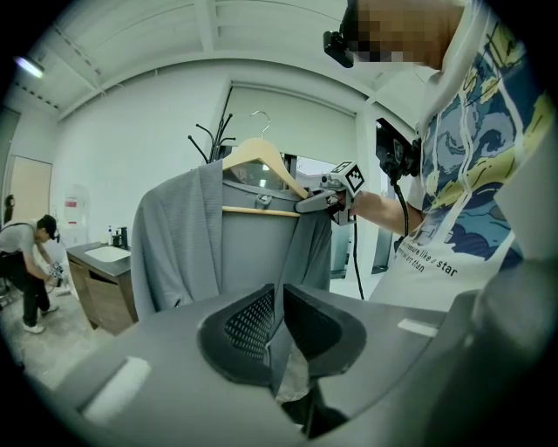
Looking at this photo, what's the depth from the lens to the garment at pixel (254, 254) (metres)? 0.280 metres
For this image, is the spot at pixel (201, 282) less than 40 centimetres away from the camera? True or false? True
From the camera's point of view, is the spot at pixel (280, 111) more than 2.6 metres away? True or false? False
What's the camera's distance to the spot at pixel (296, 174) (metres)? 1.269 metres
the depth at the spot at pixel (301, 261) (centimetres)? 31.6 centimetres
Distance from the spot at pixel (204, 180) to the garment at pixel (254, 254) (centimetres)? 18.4 centimetres
